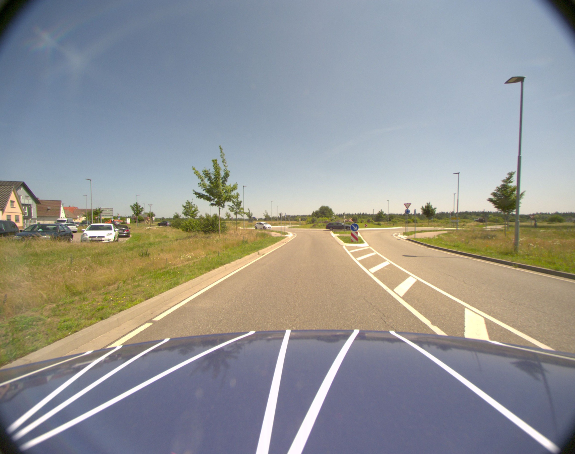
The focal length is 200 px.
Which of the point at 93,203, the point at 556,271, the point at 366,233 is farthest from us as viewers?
the point at 93,203

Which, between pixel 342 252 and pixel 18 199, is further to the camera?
pixel 18 199

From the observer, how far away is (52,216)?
56760 millimetres

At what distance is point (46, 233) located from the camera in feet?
40.4

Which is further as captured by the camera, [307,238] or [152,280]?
[307,238]

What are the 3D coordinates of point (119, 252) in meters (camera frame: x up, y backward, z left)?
(-1.16, -10.02, 8.41)

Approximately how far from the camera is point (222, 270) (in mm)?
7196

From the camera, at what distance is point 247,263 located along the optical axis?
30.3ft

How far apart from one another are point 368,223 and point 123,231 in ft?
138

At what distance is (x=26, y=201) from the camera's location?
155 ft

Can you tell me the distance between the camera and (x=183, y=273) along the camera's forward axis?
6.55 meters

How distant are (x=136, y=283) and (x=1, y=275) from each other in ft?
11.2

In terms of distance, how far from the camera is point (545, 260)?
820cm

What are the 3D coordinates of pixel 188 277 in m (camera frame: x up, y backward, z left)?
(-1.46, -6.05, 3.00)

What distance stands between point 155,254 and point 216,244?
11.6 ft

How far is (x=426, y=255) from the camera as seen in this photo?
1125cm

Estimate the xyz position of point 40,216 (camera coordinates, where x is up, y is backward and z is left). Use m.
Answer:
(3.50, -55.77, 68.41)

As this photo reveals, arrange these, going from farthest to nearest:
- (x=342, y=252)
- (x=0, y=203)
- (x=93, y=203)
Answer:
1. (x=0, y=203)
2. (x=93, y=203)
3. (x=342, y=252)

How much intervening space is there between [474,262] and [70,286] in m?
14.3

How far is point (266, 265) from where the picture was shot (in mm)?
8645

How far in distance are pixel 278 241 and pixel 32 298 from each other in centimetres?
1472

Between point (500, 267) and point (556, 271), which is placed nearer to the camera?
point (556, 271)

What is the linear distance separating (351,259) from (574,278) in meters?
6.74
